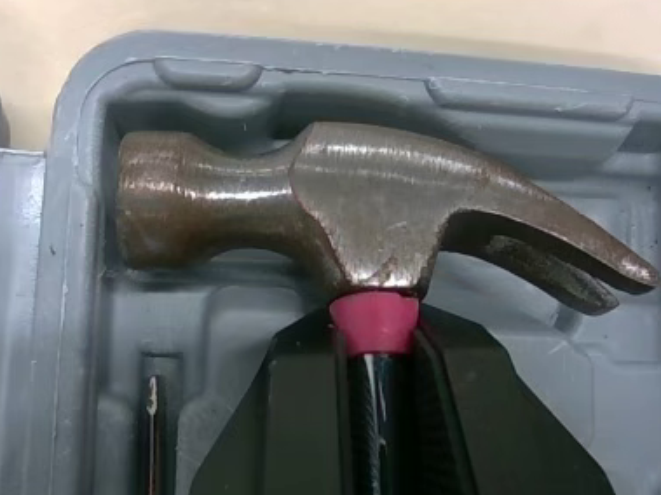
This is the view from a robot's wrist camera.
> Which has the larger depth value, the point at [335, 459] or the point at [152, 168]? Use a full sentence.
Of the point at [335, 459] and the point at [152, 168], the camera is farther from the point at [152, 168].
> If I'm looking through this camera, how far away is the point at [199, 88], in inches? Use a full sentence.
Along the camera's viewing axis, the point at [199, 88] is 4.1 in out.
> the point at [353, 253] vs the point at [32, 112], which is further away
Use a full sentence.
When the point at [353, 253] and the point at [32, 112] are compared by camera distance, the farther is the point at [32, 112].
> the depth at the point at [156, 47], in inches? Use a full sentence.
The point at [156, 47] has a depth from the camera of 4.0 in.
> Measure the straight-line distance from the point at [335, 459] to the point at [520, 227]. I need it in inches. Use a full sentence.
The segment joining the point at [335, 459] and the point at [520, 227] has a length of 1.9 in.
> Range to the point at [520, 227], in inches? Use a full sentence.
Looking through the camera, the point at [520, 227] is about 3.8 in away.
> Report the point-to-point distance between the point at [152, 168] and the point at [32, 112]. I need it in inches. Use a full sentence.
As the crow flies, the point at [152, 168] to the point at [32, 112] is 1.8 in.
